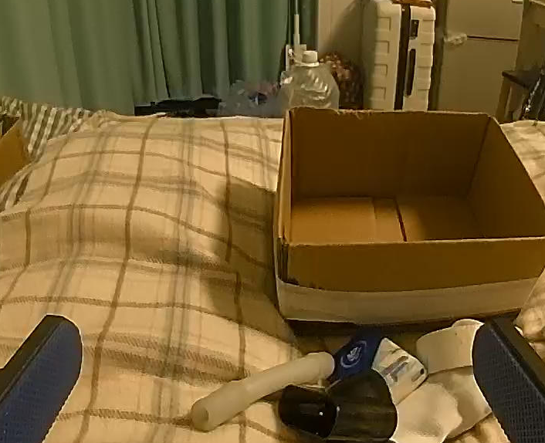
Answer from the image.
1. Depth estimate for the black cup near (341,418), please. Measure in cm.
25.4
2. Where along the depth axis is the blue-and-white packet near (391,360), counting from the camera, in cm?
31.6
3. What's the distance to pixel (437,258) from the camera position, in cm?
32.3
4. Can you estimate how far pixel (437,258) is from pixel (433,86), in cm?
196.1
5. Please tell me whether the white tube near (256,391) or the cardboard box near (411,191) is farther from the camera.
cardboard box
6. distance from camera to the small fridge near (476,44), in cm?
189.6
